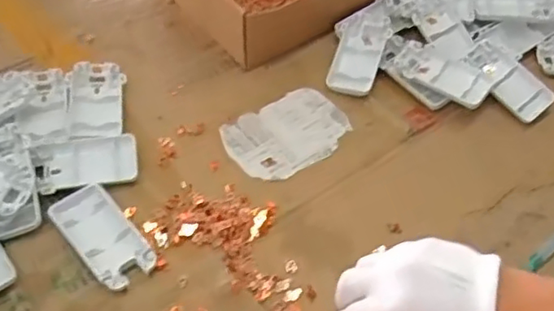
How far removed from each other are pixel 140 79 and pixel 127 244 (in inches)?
7.20

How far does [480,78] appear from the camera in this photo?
60.1cm

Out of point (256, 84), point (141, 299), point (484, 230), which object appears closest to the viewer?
point (141, 299)

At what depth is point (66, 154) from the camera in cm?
54.1

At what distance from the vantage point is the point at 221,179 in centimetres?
54.5

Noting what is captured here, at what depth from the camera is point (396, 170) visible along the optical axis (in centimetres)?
55.4

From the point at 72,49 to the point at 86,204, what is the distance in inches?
7.77

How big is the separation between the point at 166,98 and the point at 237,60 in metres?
0.088

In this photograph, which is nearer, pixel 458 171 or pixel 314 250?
pixel 314 250

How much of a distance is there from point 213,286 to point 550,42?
0.434 metres

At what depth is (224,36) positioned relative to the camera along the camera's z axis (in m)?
0.636

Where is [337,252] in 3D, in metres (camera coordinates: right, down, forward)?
(0.048, 0.078, 0.499)

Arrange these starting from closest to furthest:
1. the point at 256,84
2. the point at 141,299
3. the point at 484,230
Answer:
the point at 141,299, the point at 484,230, the point at 256,84

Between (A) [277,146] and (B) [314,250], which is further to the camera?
(A) [277,146]

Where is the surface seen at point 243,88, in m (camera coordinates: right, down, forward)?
(-0.032, -0.066, 0.617)

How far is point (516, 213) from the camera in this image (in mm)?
539

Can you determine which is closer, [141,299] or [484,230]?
[141,299]

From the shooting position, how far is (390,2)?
0.666 meters

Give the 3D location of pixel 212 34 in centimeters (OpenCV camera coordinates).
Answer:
(-6.5, -12.3, 64.6)

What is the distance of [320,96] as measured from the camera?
607mm

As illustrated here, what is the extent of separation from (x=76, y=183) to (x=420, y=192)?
0.294m

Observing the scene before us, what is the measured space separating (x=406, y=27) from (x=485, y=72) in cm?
9.9

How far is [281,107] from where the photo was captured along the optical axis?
0.600 meters
